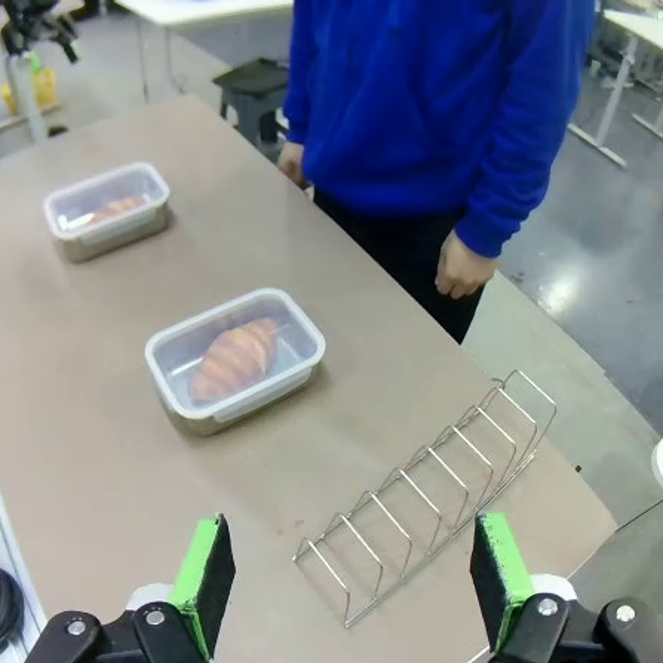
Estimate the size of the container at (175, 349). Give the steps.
True span: about 20.2 cm
Opposite edges: (160, 395), (310, 320)
Span in pixels = sqrt((310 - 160)^2 + (395 - 320)^2) = 168 px
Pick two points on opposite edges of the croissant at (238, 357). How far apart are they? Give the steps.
True span: about 11.7 cm
Opposite edges: (190, 380), (275, 341)
Span in pixels = sqrt((275 - 190)^2 + (380 - 341)^2) = 94 px
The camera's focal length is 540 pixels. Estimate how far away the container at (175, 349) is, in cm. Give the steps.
Depth = focal length * true span / span in pixels = 540 * 20.2 / 168 = 64.9 cm
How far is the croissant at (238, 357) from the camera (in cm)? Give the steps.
Depth = focal length * true span / span in pixels = 540 * 11.7 / 94 = 67.2 cm
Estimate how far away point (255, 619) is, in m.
0.49
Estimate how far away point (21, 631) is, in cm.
55.5
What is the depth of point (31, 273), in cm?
74.7
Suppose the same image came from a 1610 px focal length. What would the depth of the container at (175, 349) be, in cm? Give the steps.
Depth = focal length * true span / span in pixels = 1610 * 20.2 / 168 = 193.6 cm
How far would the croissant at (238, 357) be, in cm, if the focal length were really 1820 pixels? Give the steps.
Depth = focal length * true span / span in pixels = 1820 * 11.7 / 94 = 226.5 cm
